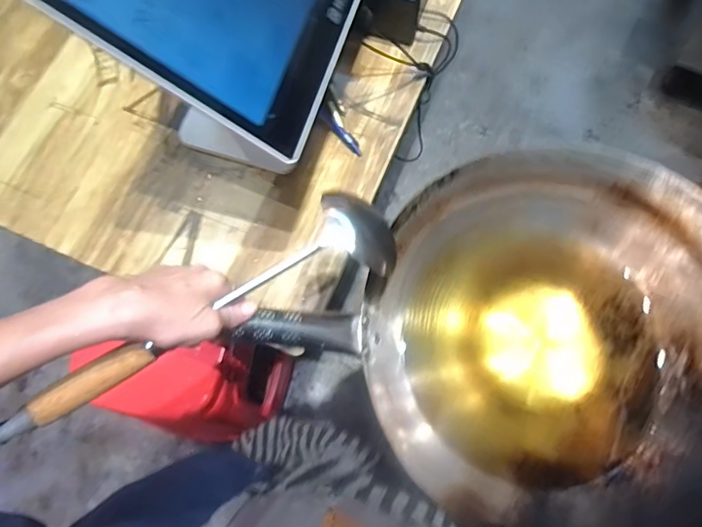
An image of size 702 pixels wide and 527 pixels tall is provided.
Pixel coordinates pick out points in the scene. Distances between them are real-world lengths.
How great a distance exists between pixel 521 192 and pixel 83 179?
58.8cm

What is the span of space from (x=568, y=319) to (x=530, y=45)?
1225mm

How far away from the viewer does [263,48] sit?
49.4 cm

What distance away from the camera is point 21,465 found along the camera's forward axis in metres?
1.178

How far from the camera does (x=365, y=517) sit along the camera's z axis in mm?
267

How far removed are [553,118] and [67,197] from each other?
4.323ft

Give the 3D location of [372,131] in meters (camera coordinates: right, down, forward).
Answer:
(0.030, -0.188, 0.697)

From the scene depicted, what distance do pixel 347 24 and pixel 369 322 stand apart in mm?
322

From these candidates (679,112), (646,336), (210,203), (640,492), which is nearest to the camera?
(640,492)

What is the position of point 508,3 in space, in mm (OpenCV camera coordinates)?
(487, -804, 1519)

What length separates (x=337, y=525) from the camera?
24.9 cm

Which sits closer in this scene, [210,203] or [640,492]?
[640,492]

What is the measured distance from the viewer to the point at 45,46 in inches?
29.57

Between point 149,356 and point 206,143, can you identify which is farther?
point 206,143

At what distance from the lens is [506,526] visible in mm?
432

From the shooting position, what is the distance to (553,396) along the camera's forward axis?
0.528 metres

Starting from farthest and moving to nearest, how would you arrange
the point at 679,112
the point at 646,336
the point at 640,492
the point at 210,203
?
1. the point at 679,112
2. the point at 210,203
3. the point at 646,336
4. the point at 640,492

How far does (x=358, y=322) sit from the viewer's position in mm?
479

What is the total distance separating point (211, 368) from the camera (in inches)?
32.44

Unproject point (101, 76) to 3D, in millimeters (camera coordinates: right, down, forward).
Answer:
(-376, -282, 731)

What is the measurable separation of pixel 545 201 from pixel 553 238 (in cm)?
4.5

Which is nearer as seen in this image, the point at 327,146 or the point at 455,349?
the point at 455,349

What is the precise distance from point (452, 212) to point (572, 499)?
0.308 m
